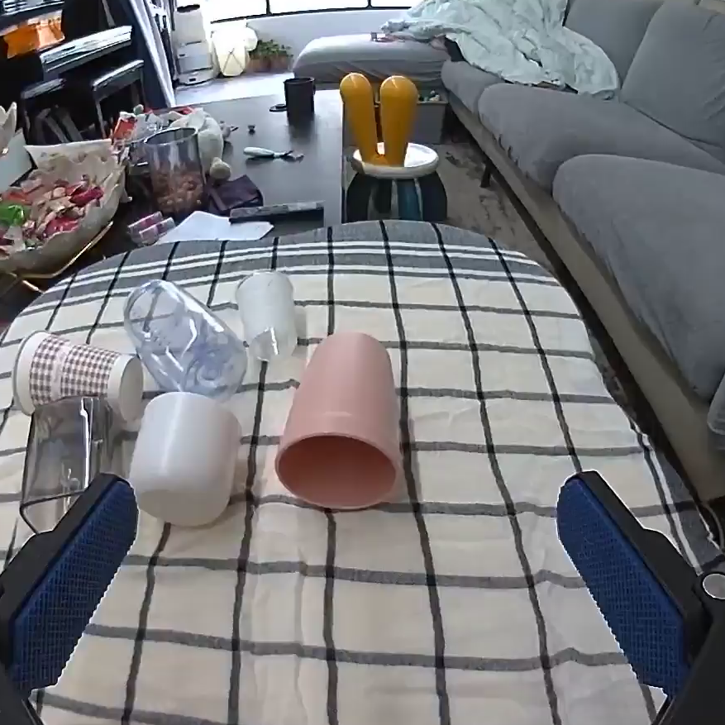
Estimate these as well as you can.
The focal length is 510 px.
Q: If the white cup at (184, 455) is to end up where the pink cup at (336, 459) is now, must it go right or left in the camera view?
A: right
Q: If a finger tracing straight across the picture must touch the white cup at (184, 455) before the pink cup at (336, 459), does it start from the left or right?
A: left
